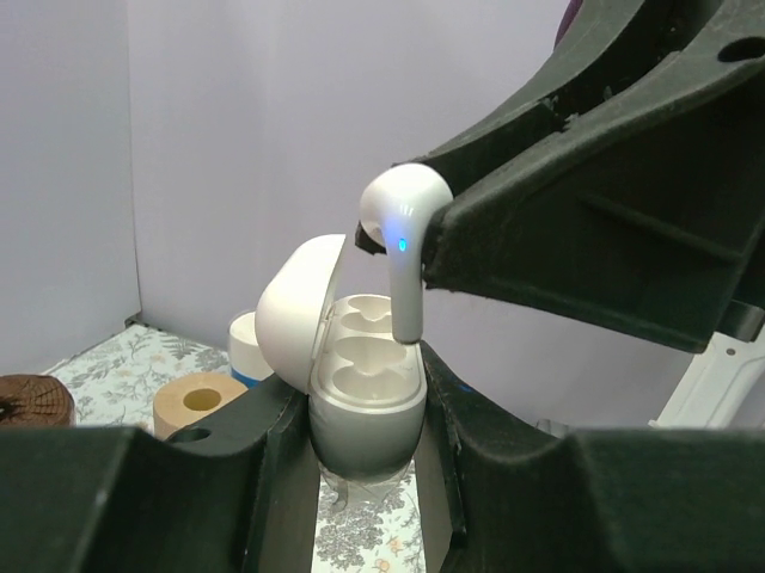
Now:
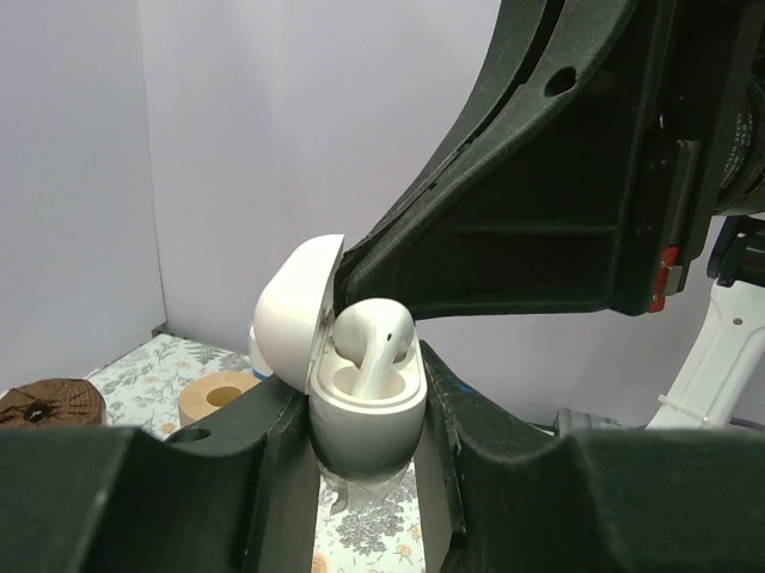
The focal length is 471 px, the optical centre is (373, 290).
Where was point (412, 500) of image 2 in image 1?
[394, 510]
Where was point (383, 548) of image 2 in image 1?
[361, 562]
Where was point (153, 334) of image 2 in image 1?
[126, 325]
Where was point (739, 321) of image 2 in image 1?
[732, 351]
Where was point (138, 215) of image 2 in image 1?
[115, 200]
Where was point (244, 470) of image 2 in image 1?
on the gripper
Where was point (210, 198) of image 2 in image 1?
[194, 187]
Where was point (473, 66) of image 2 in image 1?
[476, 69]
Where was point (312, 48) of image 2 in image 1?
[309, 37]
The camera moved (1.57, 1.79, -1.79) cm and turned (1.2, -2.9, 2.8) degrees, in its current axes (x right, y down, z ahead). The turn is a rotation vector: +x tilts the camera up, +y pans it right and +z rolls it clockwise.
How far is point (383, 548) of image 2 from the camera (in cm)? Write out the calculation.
Same point in image 1: (361, 562)
Lens distortion: small
Without the rotation = (361, 562) rotated by (-1.2, 2.9, -2.8) degrees = (399, 575)
Shift in y = 575 - 548 = 27 px
Pixels from centre = 575 - 290 = 285 px
Depth = (focal length * move down - pixels from centre * move ahead) / shift = (471 * 1.79 - 285 * (-1.79)) / 27 = (843.09 - (-510.15)) / 27 = 1353.24 / 27 = 50.1 cm
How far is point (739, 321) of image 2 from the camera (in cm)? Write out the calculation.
Same point in image 1: (732, 351)
Lens distortion: small
Without the rotation = (732, 351) rotated by (-1.2, 2.9, -2.8) degrees = (775, 345)
Shift in x = 775 - 739 = 36 px
Pixels from centre = 775 - 373 = 402 px
Depth = (focal length * move right - pixels from centre * move ahead) / shift = (471 * 1.57 - 402 * (-1.79)) / 36 = (739.47 - (-719.58)) / 36 = 1459.05 / 36 = 40.5 cm
